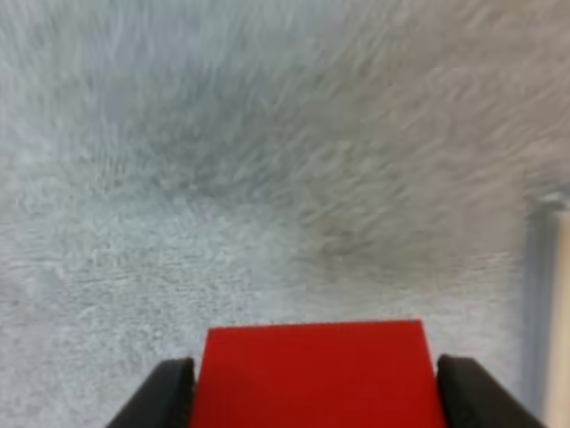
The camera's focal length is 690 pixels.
From the viewpoint of this photo, the spot at pixel (363, 127) is 7.7 in away.
A straight line from the spot at pixel (363, 127) to the spot at pixel (544, 378) would be 4.1 in long.
In this image, the depth of the spot at pixel (222, 422) is roughly 3.8 in.
The camera is separated from the spot at pixel (544, 378) by 8.9 in.
Relative to the camera, the spot at pixel (257, 207) sits at a depth of 8.1 in.
In camera coordinates, the spot at pixel (394, 298) has a depth of 8.7 in.
The Euclidean distance from the spot at pixel (257, 207) to the spot at pixel (493, 143) measures 2.8 in.
Along the camera's viewing axis, the spot at pixel (297, 59) is 7.3 in out.
